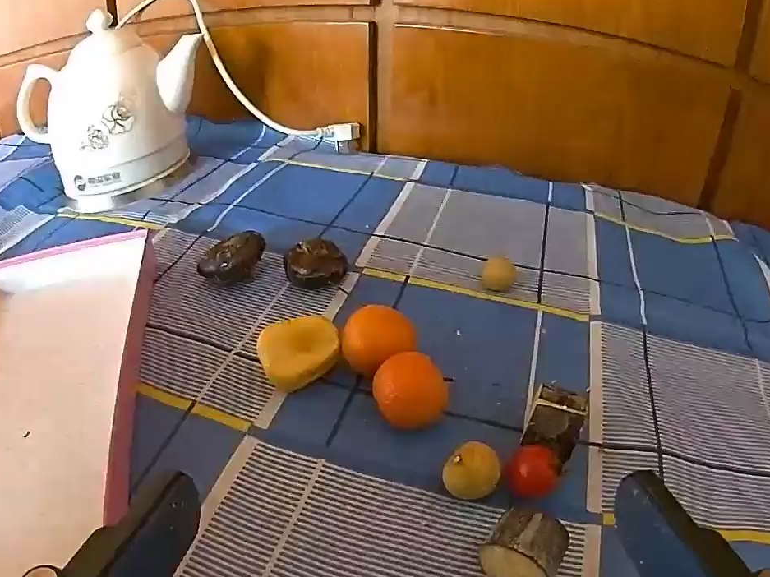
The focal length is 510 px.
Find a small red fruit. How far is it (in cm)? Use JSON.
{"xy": [532, 470], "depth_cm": 21.4}
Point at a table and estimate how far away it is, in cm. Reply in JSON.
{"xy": [705, 275], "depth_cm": 37.7}
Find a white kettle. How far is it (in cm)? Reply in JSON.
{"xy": [113, 119], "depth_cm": 37.8}
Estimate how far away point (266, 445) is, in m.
0.237
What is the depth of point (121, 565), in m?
0.067
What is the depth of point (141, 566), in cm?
7.3
